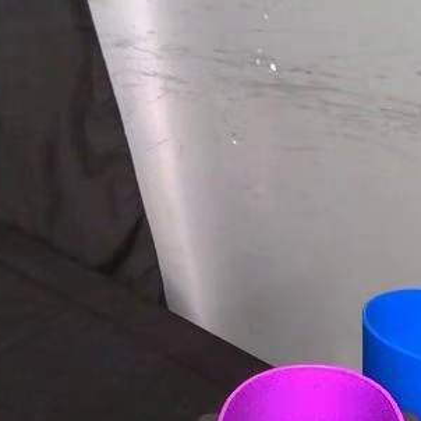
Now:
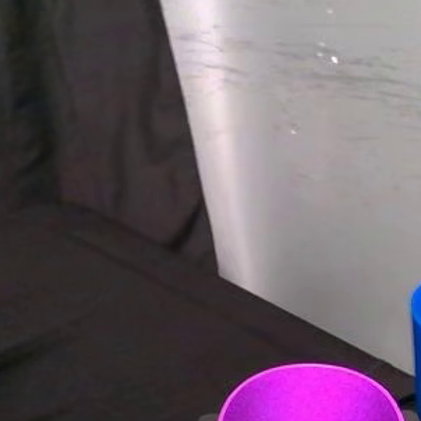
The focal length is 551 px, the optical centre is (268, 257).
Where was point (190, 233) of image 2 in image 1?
[129, 253]
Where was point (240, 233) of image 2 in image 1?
[186, 247]
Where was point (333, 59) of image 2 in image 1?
[272, 66]
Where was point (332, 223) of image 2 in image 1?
[278, 236]
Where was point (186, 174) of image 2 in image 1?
[124, 188]
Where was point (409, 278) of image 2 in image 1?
[356, 296]
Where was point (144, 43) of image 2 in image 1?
[73, 51]
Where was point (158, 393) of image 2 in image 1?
out of view
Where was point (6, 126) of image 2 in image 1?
out of view
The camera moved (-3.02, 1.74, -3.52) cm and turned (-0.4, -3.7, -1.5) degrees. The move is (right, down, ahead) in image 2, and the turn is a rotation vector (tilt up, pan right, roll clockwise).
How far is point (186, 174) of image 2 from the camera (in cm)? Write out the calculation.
Match in image 1: (124, 188)
Lens distortion: small
Corrected for the turn = (124, 188) rotated by (0.4, 3.7, 1.5) degrees = (163, 182)
Parallax in x = 163 − 186 = -23 px
Pixels from centre = 163 − 268 = -105 px
Depth = (focal length × move right − pixels from centre × move ahead) / parallax = (551 × (-3.02) − (-105) × (-3.52)) / (-23) = (-1664.02 − 369.6) / (-23) = -2033.62 / (-23) = 88.4 cm
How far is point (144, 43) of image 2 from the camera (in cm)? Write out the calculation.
Match in image 1: (73, 51)
Lens distortion: small
Corrected for the turn = (73, 51) rotated by (0.4, 3.7, 1.5) degrees = (117, 46)
Parallax in x = 117 − 144 = -27 px
Pixels from centre = 117 − 268 = -151 px
Depth = (focal length × move right − pixels from centre × move ahead) / parallax = (551 × (-3.02) − (-151) × (-3.52)) / (-27) = (-1664.02 − 531.52) / (-27) = -2195.54 / (-27) = 81.3 cm
